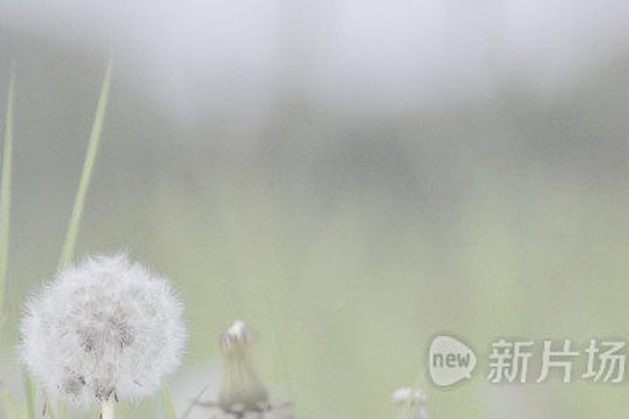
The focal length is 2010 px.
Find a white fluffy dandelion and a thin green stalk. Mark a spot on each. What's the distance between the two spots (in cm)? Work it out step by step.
White fluffy dandelion: at (104, 341), depth ≈ 51.4 cm
Thin green stalk: at (86, 169), depth ≈ 53.4 cm
Offset across the image ≈ 4.6 cm
Depth offset = 53.4 - 51.4 = 2.0 cm
Straight-line distance = √(offset across the image² + depth offset²) = √(4.6² + 2.0²) = 5.0 cm
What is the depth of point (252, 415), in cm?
52.0
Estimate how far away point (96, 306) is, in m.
0.524
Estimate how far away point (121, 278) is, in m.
0.532
